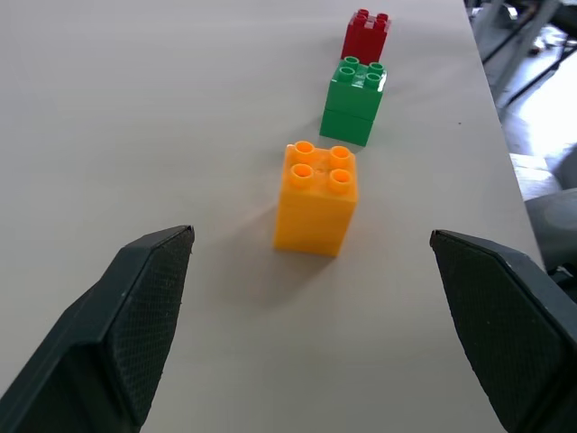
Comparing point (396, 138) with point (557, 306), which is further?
point (396, 138)

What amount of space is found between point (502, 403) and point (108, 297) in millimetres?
78

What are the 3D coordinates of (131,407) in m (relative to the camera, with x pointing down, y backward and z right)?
(0.035, -0.064, -0.029)

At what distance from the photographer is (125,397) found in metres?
0.062

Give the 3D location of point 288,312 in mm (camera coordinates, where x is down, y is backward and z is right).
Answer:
(40, -150, 0)

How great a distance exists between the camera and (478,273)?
79 mm

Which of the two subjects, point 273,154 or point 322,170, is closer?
point 322,170

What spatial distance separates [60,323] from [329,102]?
195 mm

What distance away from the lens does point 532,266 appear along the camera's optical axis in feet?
0.233

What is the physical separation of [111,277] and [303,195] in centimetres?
9.0

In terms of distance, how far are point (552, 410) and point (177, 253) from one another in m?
0.082

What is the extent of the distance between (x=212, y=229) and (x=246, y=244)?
0.064 feet

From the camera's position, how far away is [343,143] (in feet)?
0.768

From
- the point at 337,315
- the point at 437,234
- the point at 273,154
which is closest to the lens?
the point at 437,234

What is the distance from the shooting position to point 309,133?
23.8 centimetres

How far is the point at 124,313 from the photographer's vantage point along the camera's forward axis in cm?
6.1

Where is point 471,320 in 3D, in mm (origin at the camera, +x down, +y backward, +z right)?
(24, -81, 42)

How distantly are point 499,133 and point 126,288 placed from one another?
0.278 meters

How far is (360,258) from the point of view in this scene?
6.74 inches

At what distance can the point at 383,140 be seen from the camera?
0.239 metres

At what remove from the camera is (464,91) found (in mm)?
293

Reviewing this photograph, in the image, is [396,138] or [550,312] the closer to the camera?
[550,312]

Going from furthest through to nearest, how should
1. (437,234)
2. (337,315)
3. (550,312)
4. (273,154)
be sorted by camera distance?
(273,154) > (337,315) > (437,234) > (550,312)
